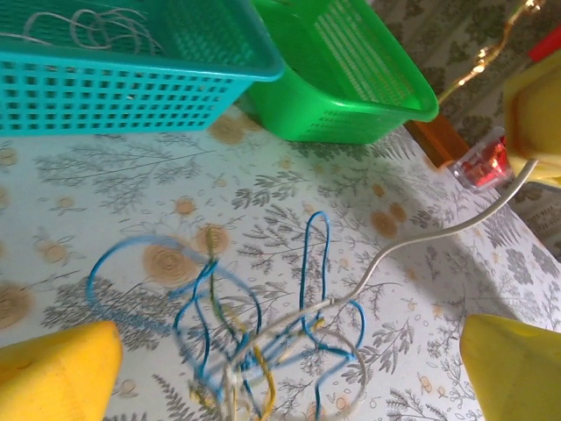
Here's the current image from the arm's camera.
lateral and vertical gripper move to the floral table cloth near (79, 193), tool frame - Left by 16.1 centimetres, down by 3.1 centimetres.
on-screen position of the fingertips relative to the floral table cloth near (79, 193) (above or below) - Below.
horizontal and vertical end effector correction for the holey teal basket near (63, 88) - Left by 14.9 centimetres, up by 4.7 centimetres.
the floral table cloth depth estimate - 26.3 centimetres.
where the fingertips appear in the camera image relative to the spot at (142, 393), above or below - Above.
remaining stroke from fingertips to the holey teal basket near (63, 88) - 16.9 centimetres.
